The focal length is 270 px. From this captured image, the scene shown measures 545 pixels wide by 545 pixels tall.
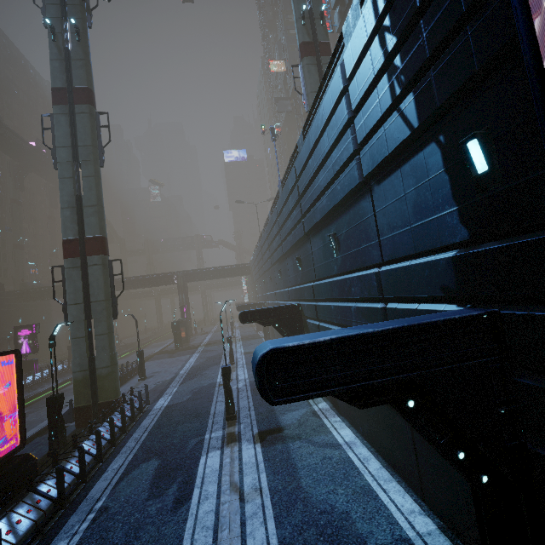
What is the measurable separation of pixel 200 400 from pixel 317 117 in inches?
623

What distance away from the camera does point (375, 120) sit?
642 cm

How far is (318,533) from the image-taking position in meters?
6.32

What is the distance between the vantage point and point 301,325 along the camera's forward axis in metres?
15.7

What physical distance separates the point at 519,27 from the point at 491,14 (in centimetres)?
102

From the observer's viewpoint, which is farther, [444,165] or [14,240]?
[14,240]

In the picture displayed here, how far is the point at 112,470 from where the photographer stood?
10086 millimetres

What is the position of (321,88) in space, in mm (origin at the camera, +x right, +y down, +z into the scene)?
(1897, -7141, 10555)

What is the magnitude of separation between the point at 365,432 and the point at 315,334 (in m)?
7.86

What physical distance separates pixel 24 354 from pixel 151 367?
14549 millimetres

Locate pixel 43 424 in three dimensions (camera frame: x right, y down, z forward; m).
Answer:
(-14.19, 9.40, 16.84)

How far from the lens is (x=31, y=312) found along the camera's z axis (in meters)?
48.3

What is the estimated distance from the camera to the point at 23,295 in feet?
149

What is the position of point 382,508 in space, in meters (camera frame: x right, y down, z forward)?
(2.74, 5.86, 6.76)

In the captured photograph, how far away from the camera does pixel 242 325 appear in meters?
59.2

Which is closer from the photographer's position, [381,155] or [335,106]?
[381,155]

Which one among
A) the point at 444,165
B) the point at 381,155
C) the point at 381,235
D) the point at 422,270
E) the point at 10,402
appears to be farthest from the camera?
the point at 10,402

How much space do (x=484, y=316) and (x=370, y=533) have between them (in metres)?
5.78

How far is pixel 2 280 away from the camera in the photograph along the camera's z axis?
2212 inches

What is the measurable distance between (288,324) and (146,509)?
32.1 feet

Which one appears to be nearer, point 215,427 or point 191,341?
point 215,427

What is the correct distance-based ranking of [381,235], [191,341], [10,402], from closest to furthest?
1. [381,235]
2. [10,402]
3. [191,341]

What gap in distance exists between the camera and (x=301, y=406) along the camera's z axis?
1342 centimetres
